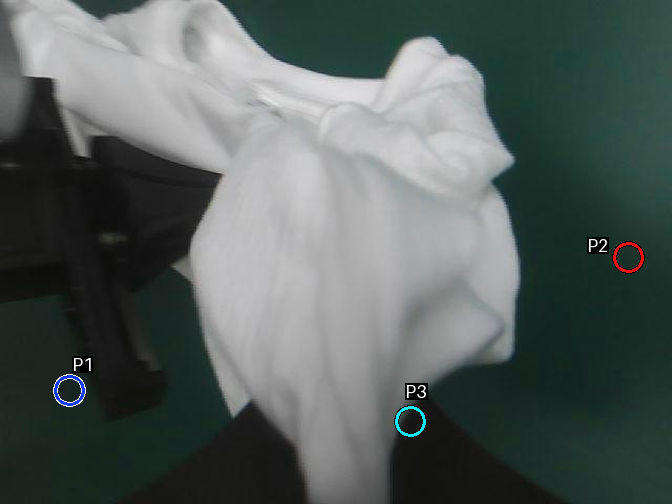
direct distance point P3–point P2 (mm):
117
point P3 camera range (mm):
80
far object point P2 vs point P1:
point P1
